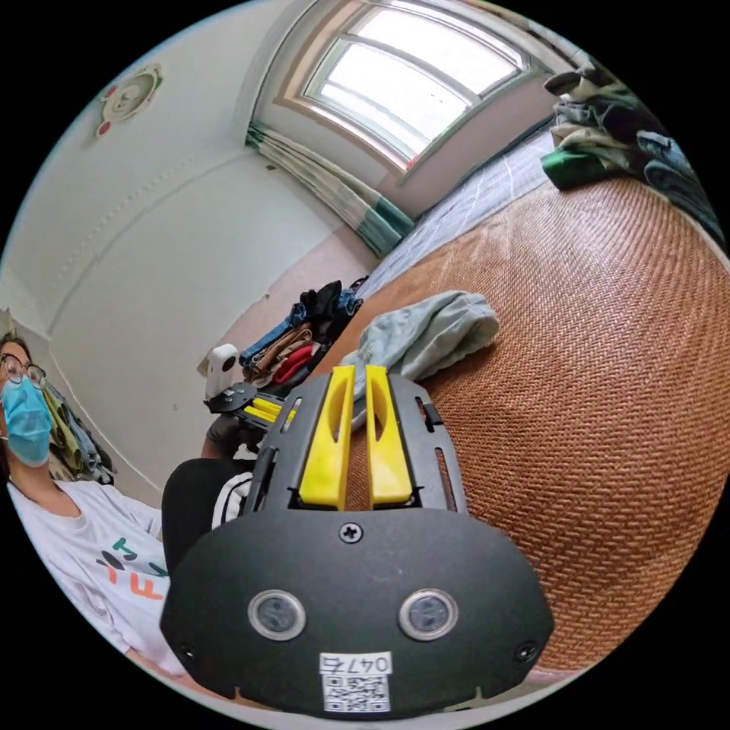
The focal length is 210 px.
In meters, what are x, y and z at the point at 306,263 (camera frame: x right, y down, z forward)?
(-0.647, -1.133, 2.031)

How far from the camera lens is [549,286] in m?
0.189

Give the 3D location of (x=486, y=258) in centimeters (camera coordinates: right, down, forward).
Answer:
(23.9, -22.9, 35.9)

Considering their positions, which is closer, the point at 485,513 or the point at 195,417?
the point at 485,513

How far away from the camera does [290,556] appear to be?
0.124 feet

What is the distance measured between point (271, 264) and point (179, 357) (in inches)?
49.10

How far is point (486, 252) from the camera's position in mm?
371

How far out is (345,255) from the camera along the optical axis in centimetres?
223.2

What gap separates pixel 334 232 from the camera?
216.6 centimetres

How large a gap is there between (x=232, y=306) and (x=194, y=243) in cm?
81.9

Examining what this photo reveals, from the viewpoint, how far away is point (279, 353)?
93.0cm

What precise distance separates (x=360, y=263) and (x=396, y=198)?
864 millimetres

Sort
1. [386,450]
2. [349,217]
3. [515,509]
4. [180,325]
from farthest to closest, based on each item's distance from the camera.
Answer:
[349,217] → [180,325] → [515,509] → [386,450]

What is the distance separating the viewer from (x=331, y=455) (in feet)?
0.236

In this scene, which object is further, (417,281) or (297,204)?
(297,204)

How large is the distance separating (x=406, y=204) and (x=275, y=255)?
1.506 m

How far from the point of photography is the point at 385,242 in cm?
216.4

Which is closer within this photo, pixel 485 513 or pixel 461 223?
pixel 485 513

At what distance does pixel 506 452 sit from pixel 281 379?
955 millimetres

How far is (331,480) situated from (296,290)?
7.251 ft

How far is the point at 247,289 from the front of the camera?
175.5 centimetres

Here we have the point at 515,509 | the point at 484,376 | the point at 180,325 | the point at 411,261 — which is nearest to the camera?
the point at 515,509

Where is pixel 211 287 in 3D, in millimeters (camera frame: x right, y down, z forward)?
(-1463, -782, 1579)
